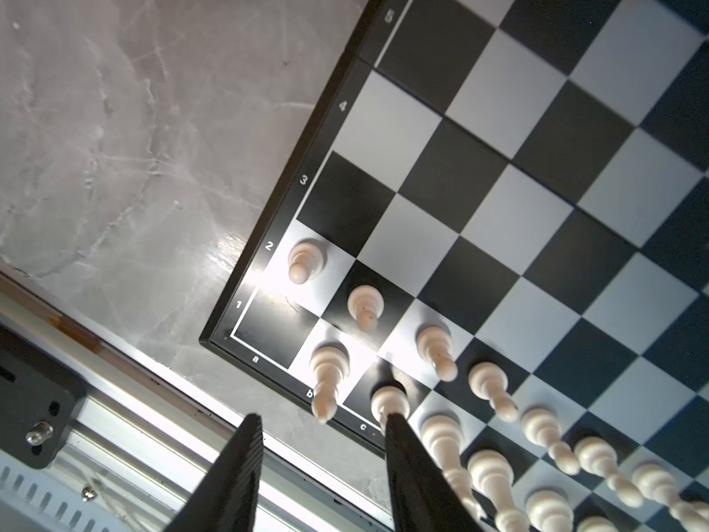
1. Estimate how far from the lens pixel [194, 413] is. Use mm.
195 mm from the camera.
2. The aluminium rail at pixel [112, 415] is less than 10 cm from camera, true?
no
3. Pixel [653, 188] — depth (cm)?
It's about 13.0 cm away.
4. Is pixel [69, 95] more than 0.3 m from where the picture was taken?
no
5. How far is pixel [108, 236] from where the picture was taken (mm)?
I'd say 150 mm.
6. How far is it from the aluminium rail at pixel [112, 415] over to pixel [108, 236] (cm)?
Approximately 11.1 cm.
